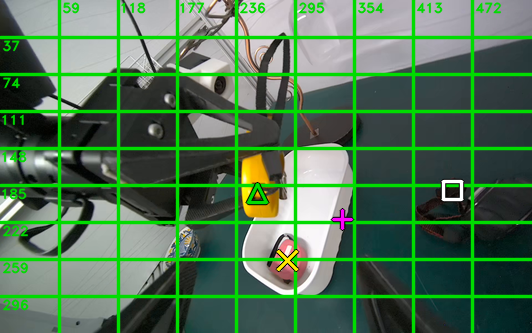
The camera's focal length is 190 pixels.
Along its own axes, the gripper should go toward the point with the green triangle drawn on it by 0.3 inches to the left and 0.9 inches up.
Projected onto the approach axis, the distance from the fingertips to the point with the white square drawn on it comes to 5.8 inches.
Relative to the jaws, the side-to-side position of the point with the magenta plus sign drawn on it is 4.6 inches to the right.
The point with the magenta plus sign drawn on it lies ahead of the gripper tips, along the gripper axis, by 6.7 inches.
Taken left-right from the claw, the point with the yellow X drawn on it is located 1.1 inches to the right.
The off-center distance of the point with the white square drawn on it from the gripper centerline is 9.6 inches to the right.
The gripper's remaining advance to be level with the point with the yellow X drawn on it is 6.3 inches.
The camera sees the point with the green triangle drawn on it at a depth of 4.4 inches.
